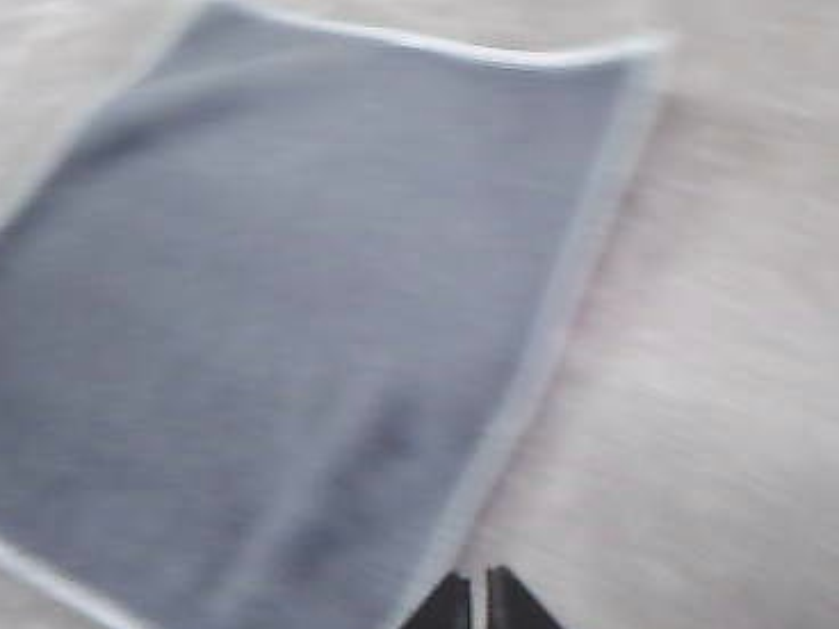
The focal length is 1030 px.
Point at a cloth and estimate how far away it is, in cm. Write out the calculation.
Location: (263, 327)
Endpoints: (44, 591), (502, 50)
Size in the image = sqrt((502 - 44)**2 + (591 - 50)**2) = 709 px
True size ~ 25.7 cm
Depth = focal length * true size / size in the image = 1030 * 25.7 / 709 = 37.3 cm
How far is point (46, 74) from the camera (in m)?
0.45
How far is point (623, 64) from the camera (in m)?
0.40
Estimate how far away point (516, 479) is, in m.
0.31
